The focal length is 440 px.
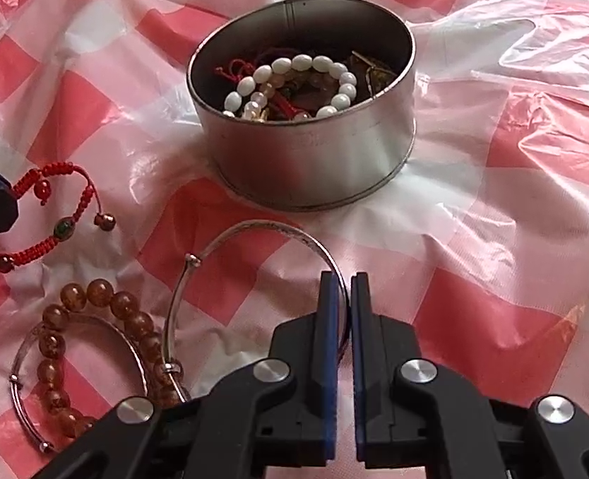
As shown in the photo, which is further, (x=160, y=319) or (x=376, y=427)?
(x=160, y=319)

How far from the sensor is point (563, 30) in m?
0.191

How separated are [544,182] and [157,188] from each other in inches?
6.19

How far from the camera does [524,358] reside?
0.388 feet

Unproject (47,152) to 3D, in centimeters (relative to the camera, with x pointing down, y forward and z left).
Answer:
(-4.1, 19.9, 13.1)

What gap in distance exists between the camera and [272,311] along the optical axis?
0.487 feet

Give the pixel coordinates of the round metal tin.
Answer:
[304,130]

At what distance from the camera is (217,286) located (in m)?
0.159

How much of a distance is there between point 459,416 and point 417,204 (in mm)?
107

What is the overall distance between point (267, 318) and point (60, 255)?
3.81 inches

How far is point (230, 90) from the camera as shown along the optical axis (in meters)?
0.199

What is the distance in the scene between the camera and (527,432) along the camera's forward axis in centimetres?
6.5

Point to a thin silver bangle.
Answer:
(244, 264)

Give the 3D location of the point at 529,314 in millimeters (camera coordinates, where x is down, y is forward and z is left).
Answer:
(26, 124, -74)

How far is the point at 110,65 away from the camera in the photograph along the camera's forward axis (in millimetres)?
213

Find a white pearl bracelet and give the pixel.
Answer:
(294, 88)

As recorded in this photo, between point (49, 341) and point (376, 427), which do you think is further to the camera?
point (49, 341)

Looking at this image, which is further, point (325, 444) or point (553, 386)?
point (553, 386)

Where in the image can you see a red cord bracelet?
(43,215)

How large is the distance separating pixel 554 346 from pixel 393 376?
70 millimetres

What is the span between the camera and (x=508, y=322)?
0.409ft

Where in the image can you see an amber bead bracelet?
(88, 343)
